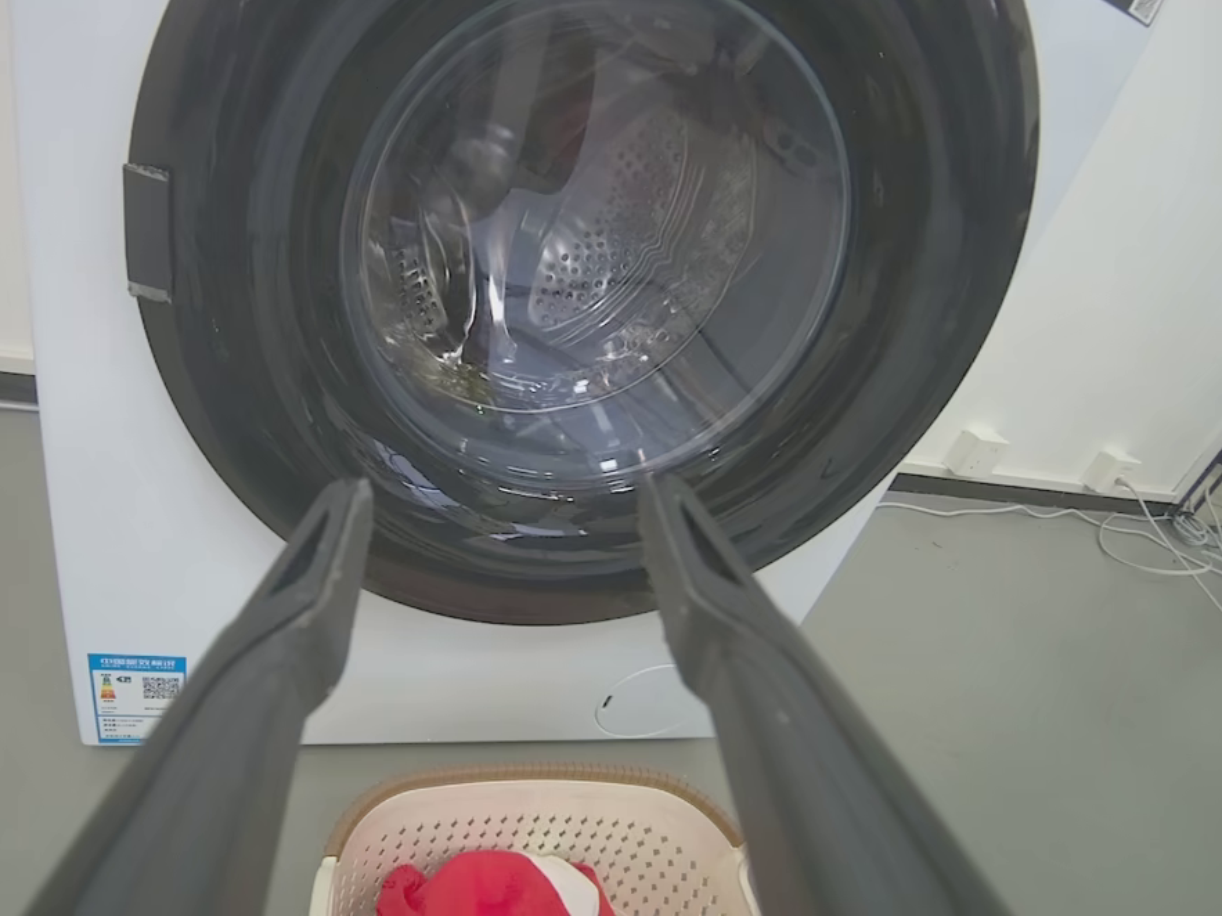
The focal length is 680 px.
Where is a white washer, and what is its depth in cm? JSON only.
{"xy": [396, 97], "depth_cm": 33.3}
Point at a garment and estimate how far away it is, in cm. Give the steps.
Pixel: (550, 883)
Edge pixels: (384, 883), (598, 883)
Span in pixels = 598 - 384 = 214 px
Physical span ≈ 15.6 cm
Depth = focal length * physical span / span in pixels = 680 * 15.6 / 214 = 49.6 cm
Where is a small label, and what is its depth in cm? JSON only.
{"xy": [137, 682], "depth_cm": 50.5}
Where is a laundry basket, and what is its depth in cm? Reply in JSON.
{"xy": [623, 821], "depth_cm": 50.1}
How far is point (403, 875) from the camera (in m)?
0.45
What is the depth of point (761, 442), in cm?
46.1
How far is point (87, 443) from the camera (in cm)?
39.8
